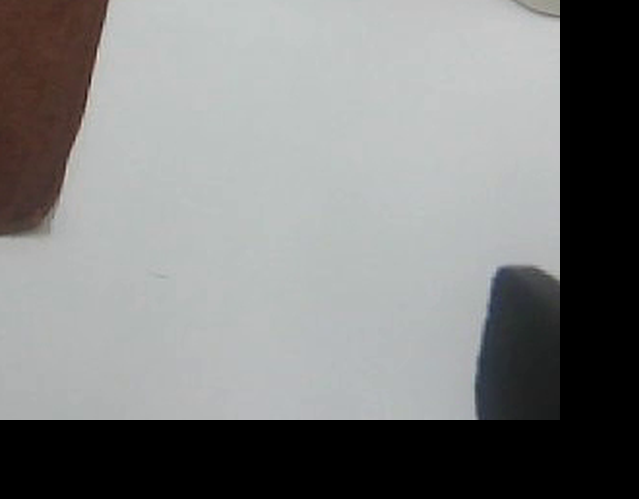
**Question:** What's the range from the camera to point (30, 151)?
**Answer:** 41.7 centimetres

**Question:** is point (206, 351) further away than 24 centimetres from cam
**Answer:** Yep

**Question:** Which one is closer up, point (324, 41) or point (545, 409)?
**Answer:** Point (545, 409)

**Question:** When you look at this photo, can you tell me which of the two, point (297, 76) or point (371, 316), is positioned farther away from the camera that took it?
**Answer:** Point (297, 76)

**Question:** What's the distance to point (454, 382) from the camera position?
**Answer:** 37.4 centimetres

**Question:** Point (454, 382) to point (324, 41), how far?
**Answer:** 17.1 centimetres

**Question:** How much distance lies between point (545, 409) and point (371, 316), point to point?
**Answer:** 27.6 centimetres

